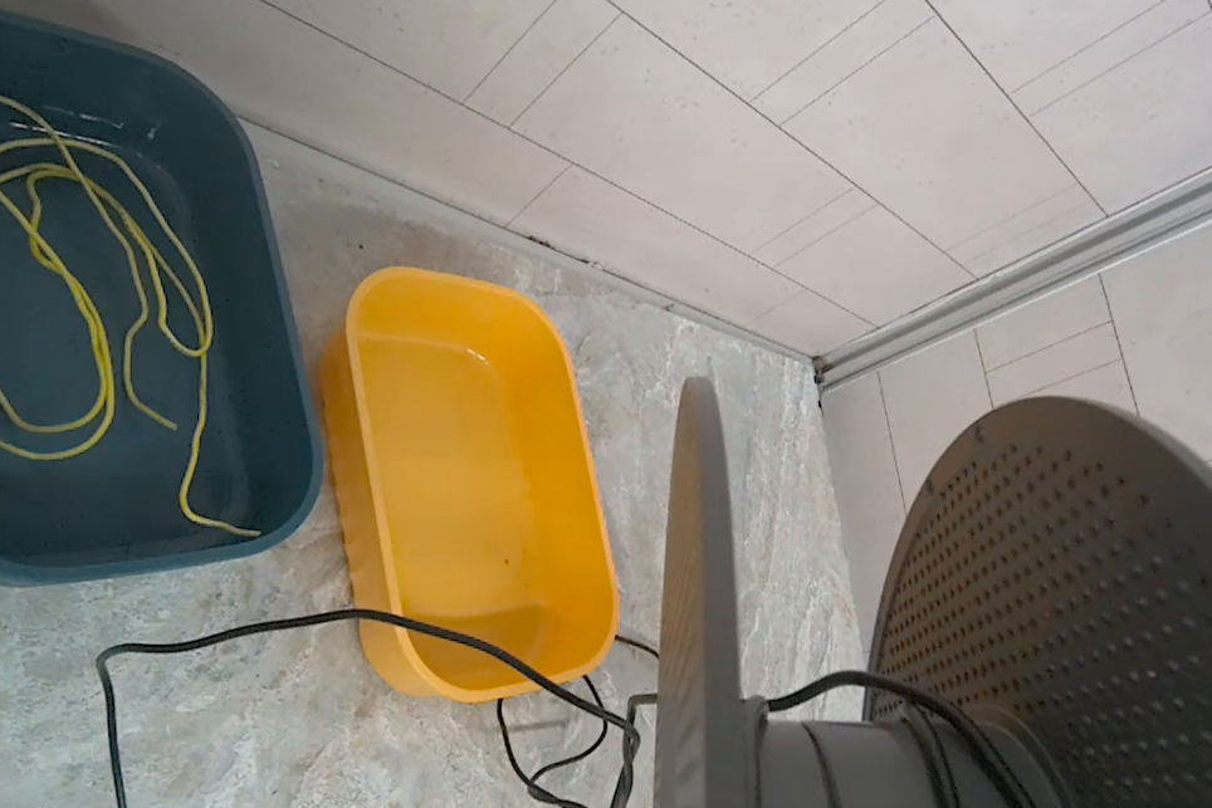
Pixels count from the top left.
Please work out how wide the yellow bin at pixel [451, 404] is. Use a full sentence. Measured across, the yellow bin at pixel [451, 404] comes to 17.0cm.
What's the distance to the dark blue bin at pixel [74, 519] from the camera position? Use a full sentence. Relative to the camera, the dark blue bin at pixel [74, 519] sits at a depth of 39.9cm.
